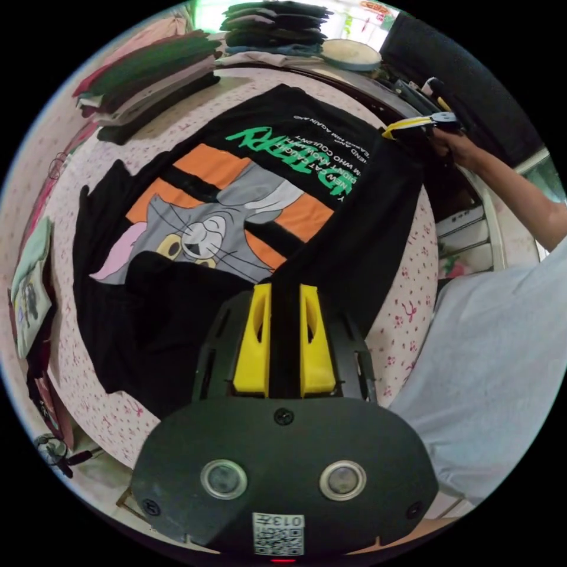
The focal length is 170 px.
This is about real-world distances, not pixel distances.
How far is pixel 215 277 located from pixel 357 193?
226 millimetres

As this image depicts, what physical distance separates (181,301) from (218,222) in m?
0.107

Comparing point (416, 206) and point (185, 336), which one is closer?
point (185, 336)

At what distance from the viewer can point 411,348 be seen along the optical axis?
0.680ft

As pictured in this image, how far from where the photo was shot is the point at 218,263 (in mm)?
189

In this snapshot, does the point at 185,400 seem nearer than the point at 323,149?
Yes

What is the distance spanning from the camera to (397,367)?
0.202m

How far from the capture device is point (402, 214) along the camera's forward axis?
22.4 centimetres

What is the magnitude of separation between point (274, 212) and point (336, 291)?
0.421 ft

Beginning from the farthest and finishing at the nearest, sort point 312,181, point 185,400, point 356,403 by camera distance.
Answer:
point 312,181 → point 185,400 → point 356,403

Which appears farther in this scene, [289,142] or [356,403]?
[289,142]

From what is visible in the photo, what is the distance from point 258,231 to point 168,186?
172 mm

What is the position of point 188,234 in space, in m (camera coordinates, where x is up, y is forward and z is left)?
(0.070, 0.188, 0.128)

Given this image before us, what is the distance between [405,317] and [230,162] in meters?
0.356

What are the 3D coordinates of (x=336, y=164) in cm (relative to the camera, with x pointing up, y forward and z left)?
(20.2, 22.2, -8.2)

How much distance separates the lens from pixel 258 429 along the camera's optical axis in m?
0.041

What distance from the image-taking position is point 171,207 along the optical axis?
0.620 feet

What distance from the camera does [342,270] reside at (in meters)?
0.200

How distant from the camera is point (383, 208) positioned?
0.214 metres

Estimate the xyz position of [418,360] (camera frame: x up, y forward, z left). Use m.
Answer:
(-0.118, 0.203, -0.215)

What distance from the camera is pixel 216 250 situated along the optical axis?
190 millimetres

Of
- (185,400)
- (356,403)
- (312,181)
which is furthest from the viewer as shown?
(312,181)

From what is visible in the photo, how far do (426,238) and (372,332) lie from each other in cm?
20.8
